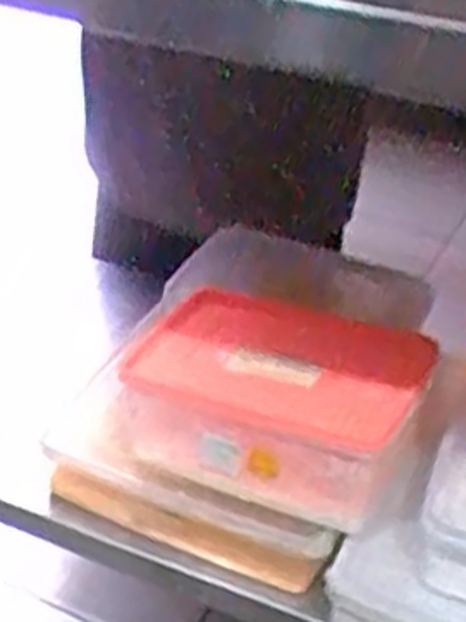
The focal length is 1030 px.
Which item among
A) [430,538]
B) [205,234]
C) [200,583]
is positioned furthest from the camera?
[205,234]

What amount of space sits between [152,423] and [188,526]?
3.79 inches

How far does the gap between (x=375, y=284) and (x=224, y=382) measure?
0.267 m

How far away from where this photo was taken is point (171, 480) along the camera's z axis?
88.6 centimetres

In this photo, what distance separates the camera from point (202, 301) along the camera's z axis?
3.316 ft

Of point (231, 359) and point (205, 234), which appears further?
point (205, 234)

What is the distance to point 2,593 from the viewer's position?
1275mm

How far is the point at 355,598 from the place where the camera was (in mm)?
809

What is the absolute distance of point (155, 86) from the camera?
1.121 m

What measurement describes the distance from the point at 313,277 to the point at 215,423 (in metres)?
0.288

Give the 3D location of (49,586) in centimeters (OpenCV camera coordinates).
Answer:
(-23.4, 35.2, 127.4)

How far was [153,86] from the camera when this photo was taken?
1120 mm

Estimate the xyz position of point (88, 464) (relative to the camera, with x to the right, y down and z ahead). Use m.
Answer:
(-0.131, 0.139, 0.919)

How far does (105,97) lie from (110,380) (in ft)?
1.421

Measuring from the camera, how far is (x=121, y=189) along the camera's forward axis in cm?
124.5

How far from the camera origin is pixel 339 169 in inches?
50.42

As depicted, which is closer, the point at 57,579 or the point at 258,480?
the point at 258,480

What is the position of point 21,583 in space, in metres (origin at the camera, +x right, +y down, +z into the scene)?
(-0.271, 0.350, 1.283)

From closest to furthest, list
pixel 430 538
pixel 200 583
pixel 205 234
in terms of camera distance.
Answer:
1. pixel 430 538
2. pixel 200 583
3. pixel 205 234

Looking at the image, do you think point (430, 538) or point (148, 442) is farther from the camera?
point (148, 442)

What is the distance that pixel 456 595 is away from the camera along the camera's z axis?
80.0cm

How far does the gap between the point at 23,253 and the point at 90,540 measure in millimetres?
585

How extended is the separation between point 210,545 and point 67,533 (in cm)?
14.1
